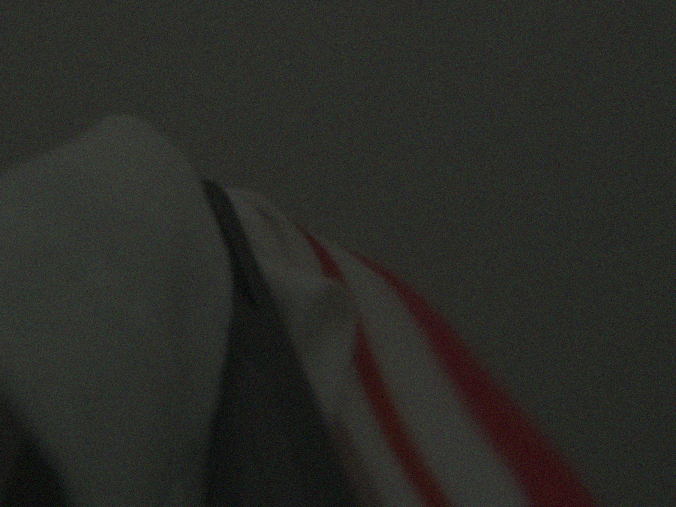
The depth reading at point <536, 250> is 53.5 centimetres.
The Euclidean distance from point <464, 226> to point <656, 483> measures 23.0 centimetres.
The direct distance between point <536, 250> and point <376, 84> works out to 16.2 centimetres.
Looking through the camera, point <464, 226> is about 53.4 centimetres away.
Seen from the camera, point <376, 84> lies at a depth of 51.6 centimetres.
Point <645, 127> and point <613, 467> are 24.6 centimetres apart.
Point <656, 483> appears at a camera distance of 57.5 centimetres.
